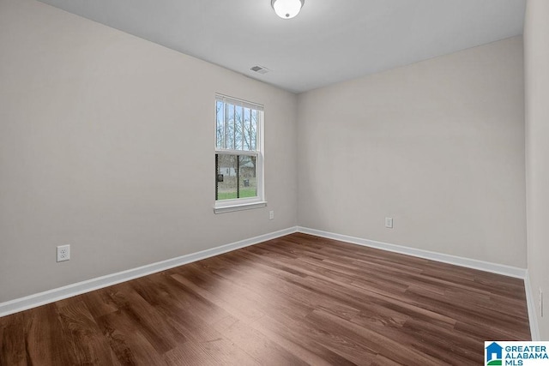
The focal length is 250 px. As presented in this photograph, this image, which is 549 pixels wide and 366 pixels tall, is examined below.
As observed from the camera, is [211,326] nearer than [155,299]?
Yes

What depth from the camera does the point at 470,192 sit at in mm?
2773

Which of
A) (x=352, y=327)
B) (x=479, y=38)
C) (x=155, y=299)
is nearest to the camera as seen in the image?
(x=352, y=327)

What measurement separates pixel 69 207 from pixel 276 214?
2.67 metres

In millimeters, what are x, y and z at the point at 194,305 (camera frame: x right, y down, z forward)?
(-634, 970, 1985)

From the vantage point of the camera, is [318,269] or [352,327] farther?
[318,269]

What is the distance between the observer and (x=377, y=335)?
1.61 meters

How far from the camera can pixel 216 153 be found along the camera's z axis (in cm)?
333

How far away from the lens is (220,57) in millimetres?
3018

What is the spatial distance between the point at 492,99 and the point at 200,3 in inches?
118

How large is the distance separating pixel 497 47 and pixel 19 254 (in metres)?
4.75

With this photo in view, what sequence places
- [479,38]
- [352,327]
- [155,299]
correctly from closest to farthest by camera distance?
[352,327] < [155,299] < [479,38]

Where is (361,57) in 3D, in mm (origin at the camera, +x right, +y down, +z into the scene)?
(1035, -1499, 2984)

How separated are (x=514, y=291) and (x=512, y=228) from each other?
69 centimetres

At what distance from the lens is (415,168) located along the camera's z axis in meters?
3.15

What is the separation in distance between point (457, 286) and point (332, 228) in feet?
6.15

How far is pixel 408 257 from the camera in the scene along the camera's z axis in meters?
3.11

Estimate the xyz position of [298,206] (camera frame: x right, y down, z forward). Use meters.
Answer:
(0.42, 0.41, 4.48)

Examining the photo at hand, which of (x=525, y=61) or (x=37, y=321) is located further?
(x=525, y=61)

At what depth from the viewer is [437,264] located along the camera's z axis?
9.41ft

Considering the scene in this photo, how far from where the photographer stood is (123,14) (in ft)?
7.14

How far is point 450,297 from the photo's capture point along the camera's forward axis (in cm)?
211

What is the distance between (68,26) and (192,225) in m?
2.19
